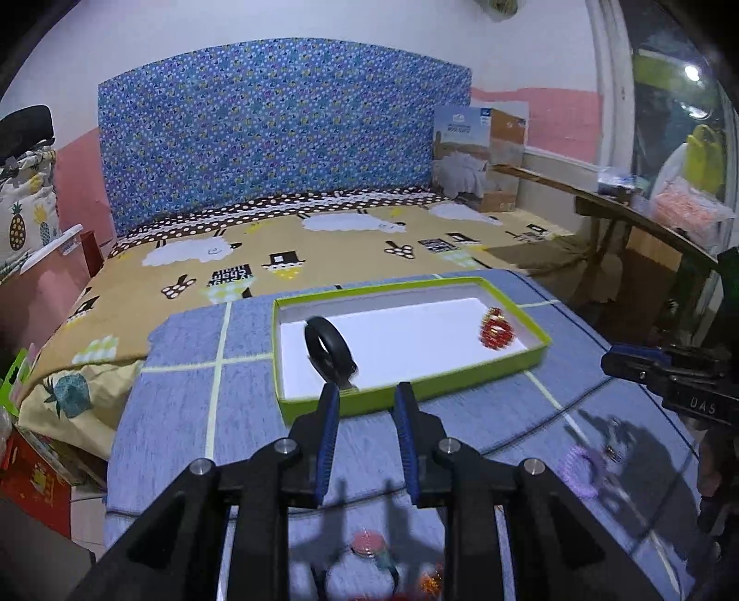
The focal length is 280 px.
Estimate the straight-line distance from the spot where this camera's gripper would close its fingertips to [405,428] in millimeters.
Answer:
43

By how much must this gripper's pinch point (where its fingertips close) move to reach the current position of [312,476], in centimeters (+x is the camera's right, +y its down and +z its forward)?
(-1.4, 0.8, -6.2)

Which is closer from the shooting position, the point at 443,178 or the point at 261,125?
the point at 261,125

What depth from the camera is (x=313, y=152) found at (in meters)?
1.157

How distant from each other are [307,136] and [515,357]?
4.233 ft

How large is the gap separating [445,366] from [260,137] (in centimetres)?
125.6

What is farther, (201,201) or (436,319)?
(201,201)

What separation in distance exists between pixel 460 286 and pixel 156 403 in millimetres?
393

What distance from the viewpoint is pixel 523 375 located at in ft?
0.868

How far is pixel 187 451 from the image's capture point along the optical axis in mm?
180

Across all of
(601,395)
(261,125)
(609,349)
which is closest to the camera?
(601,395)

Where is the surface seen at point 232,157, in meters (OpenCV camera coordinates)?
(-0.594, -0.712, 1.019)

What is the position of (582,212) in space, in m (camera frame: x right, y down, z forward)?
(0.452, -0.220, 0.435)

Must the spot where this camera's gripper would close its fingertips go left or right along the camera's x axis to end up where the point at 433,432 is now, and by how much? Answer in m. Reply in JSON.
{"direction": "right", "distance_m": 0.023}

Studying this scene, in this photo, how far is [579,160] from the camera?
2.959ft

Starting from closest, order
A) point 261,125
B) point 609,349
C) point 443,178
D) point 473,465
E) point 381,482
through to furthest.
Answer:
point 473,465 < point 381,482 < point 609,349 < point 261,125 < point 443,178

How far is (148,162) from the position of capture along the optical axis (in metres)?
0.843

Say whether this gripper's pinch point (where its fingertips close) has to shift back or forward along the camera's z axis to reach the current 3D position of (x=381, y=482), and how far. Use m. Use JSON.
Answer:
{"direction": "forward", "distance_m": 0.046}

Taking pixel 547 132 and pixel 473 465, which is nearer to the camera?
pixel 473 465

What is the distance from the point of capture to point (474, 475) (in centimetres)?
6.3

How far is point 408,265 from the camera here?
0.648 metres

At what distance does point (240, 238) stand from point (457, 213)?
859 millimetres

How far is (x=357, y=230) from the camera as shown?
2.861 ft

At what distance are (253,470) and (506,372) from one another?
0.853 feet

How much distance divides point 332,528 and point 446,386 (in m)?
0.151

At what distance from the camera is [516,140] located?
3.420 ft

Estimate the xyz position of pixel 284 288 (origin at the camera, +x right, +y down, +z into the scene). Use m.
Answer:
(-0.159, -0.058, 0.540)
